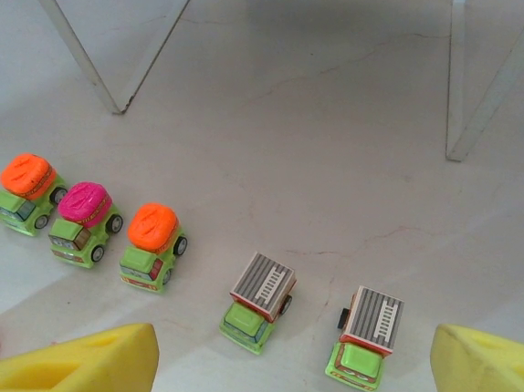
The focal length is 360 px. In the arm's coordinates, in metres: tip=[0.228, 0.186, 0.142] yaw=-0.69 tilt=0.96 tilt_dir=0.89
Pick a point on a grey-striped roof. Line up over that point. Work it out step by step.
Grey-striped roof: at (376, 312)
Spot straight below the gripper: (297, 377)
Gap right in the image ≈ 0.042 m
Gap up in the image ≈ 0.029 m
Image right, in the arm's axes = (cos(yaw), sin(yaw)) = (cos(-0.69), sin(-0.69)) = (0.771, -0.637)
Image up, in the arm's axes = (-sin(yaw), cos(yaw)) = (0.637, 0.771)
Move = gap right × image right + gap up × image up = 0.042 × (0.771, -0.637) + 0.029 × (0.637, 0.771) = (0.051, -0.004) m
New position = tip + move = (0.228, 0.186) + (0.051, -0.004) = (0.279, 0.182) m
Distance to move = √(0.051² + (-0.004)²) = 0.051 m
Lined up already (within 0.02 m)? 0.051 ≥ 0.02, so no
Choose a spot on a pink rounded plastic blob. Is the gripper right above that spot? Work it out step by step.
Pink rounded plastic blob: at (86, 202)
Spot straight below the gripper: (297, 377)
Gap right in the image ≈ -0.135 m
Gap up in the image ≈ 0.100 m
Image right, in the arm's axes = (cos(yaw), sin(yaw)) = (cos(-0.69), sin(-0.69)) = (0.771, -0.637)
Image up, in the arm's axes = (-sin(yaw), cos(yaw)) = (0.637, 0.771)
Move = gap right × image right + gap up × image up = -0.135 × (0.771, -0.637) + 0.100 × (0.637, 0.771) = (-0.040, 0.163) m
New position = tip + move = (0.228, 0.186) + (-0.040, 0.163) = (0.188, 0.349) m
Distance to move = √((-0.040)² + 0.163²) = 0.168 m
Lined up (within 0.02 m)? 0.168 ≥ 0.02, so no
